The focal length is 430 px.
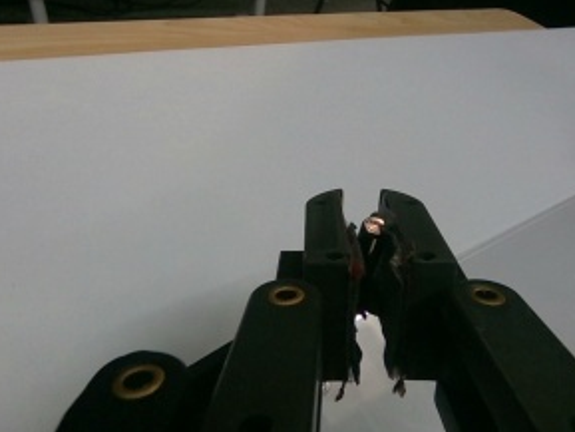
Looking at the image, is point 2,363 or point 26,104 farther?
point 26,104

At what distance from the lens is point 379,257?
0.290ft

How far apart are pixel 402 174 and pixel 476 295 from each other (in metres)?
0.163

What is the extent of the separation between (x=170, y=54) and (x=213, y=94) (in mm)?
51

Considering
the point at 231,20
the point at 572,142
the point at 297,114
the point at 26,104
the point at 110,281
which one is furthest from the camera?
the point at 231,20

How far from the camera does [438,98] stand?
0.965 ft

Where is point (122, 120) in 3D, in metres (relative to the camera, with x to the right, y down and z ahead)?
(-0.080, -0.047, 0.217)

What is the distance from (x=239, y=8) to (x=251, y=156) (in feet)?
6.571

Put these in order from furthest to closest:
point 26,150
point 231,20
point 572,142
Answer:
1. point 231,20
2. point 572,142
3. point 26,150

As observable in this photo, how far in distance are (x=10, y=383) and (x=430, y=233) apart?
12.0cm

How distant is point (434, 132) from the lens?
0.850ft

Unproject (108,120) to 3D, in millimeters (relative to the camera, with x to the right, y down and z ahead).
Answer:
(-86, -46, 215)

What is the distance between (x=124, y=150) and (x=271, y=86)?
0.338 feet

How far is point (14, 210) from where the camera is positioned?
0.167 meters

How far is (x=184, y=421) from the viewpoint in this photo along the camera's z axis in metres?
0.054

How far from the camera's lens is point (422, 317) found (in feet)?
0.244

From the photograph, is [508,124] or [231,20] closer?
[508,124]

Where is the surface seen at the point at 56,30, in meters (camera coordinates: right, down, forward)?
(-0.155, -0.125, 0.302)

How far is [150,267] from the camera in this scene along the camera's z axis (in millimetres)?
158

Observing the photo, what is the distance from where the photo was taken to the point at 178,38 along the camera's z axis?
0.329 m

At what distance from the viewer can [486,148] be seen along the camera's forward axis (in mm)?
257

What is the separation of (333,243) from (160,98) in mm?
185

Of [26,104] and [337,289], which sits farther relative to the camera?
[26,104]
